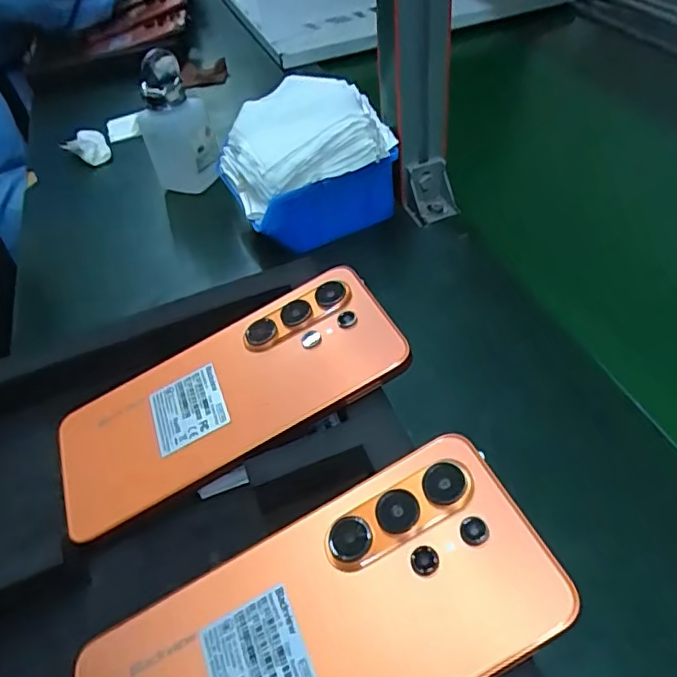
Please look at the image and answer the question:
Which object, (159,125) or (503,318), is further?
(159,125)

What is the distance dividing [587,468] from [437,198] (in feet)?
0.918

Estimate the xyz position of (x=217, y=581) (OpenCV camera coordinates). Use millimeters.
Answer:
(-46, 92, 219)

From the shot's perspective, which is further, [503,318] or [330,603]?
[503,318]

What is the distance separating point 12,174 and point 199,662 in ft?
3.472

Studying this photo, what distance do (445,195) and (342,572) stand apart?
39.9cm

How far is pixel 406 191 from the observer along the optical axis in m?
0.506

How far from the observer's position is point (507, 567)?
0.190m

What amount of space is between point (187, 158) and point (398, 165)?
21.9 cm

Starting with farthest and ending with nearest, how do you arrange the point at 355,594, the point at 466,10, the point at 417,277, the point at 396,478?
1. the point at 466,10
2. the point at 417,277
3. the point at 396,478
4. the point at 355,594

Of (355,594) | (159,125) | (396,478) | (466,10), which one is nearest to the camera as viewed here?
(355,594)

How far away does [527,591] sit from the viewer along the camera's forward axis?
0.602ft

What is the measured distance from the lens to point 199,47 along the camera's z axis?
935mm

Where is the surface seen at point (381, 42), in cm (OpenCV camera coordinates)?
(3.4, -23.5, 45.7)

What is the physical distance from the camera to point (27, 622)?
23.0 cm

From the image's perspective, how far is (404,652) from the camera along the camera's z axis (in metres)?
0.185

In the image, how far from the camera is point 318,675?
0.188 meters

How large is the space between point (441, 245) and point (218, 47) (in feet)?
2.255

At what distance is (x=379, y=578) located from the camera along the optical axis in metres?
0.200

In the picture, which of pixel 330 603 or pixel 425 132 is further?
pixel 425 132

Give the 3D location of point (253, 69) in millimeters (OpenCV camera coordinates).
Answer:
(-117, -373, 798)

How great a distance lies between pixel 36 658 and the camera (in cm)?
22.7

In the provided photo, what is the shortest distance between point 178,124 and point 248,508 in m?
0.414
